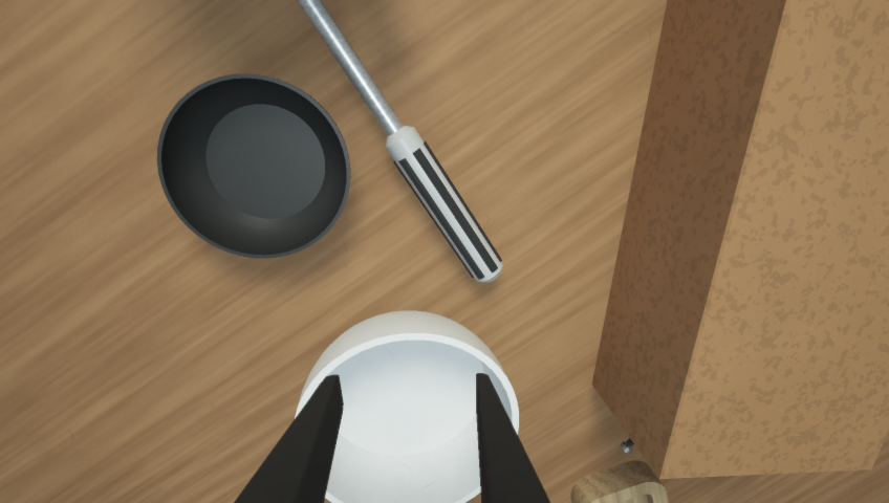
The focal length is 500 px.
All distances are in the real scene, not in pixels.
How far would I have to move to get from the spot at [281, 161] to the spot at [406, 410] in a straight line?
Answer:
13 centimetres
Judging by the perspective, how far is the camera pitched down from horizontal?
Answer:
69 deg
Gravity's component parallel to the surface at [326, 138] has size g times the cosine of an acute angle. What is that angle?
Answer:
43 deg
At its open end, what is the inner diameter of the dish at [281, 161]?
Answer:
7 centimetres
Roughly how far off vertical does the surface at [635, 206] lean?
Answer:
0 deg
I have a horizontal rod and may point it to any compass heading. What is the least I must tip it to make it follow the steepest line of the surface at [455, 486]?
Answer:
88 deg
